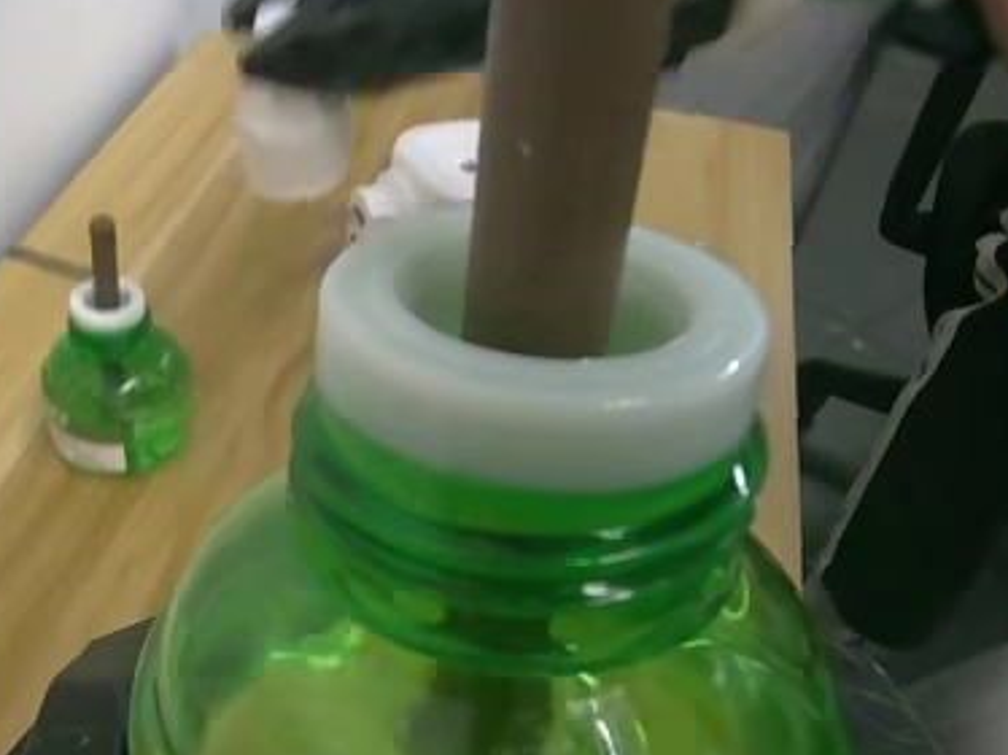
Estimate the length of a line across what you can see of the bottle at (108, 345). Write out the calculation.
Real size ≈ 3.5 cm
Edges: (57, 345), (176, 345)
Size in the image = 176 - 57 = 119 px
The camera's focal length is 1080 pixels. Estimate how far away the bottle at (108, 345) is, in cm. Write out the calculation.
Distance = focal length * real size / size in the image = 1080 * 3.5 / 119 = 31.8 cm
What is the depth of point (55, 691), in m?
0.073
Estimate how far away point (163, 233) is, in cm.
42.3
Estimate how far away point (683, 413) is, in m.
0.054
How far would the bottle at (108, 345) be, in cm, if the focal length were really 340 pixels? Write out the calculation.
Distance = focal length * real size / size in the image = 340 * 3.5 / 119 = 10.0 cm
